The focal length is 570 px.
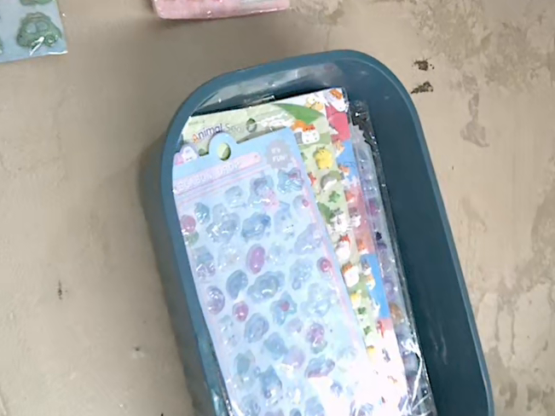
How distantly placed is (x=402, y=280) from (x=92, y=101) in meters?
0.207

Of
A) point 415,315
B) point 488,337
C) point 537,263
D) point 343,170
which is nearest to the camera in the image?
point 343,170

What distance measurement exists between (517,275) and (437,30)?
197 millimetres

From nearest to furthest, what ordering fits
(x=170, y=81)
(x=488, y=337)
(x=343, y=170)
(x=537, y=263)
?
(x=170, y=81) → (x=343, y=170) → (x=488, y=337) → (x=537, y=263)

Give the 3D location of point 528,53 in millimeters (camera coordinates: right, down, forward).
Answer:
(227, -132, 493)

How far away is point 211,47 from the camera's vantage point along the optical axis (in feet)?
1.094

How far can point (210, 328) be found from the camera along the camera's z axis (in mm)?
298

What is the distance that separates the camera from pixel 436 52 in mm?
432

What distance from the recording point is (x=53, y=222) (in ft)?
0.941

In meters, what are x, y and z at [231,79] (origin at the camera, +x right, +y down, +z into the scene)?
(-0.021, -0.058, 0.268)

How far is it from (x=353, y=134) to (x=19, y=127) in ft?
0.601

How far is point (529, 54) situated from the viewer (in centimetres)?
49.5

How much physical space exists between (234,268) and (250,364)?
0.046 m

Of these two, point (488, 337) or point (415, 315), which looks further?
point (488, 337)

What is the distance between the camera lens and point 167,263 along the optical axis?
12.12 inches

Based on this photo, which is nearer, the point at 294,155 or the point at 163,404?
the point at 163,404

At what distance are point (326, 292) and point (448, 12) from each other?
0.812 feet

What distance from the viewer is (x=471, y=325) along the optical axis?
0.339 metres

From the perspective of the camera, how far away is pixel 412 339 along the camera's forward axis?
0.360 m

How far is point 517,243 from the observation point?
46.6 centimetres

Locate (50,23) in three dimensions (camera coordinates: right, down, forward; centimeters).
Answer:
(-11.2, -8.7, 28.3)

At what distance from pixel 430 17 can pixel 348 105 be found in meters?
0.141
